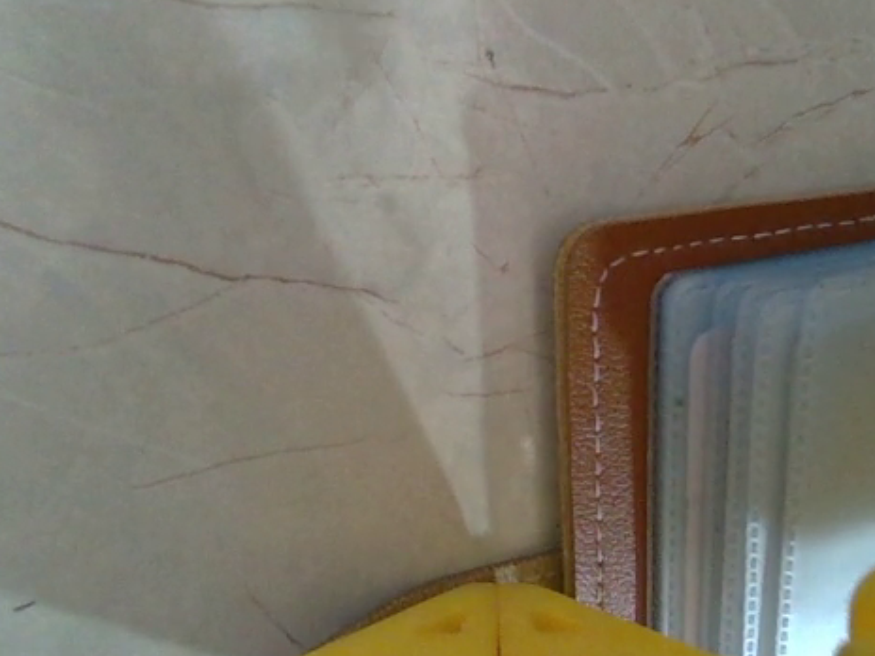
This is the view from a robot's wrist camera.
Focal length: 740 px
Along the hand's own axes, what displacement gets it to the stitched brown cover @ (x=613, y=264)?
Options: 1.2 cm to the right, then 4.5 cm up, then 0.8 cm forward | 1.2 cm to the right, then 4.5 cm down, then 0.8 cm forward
1.2 cm to the right, then 4.5 cm up, then 0.8 cm forward
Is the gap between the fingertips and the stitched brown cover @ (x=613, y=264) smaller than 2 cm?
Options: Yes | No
No
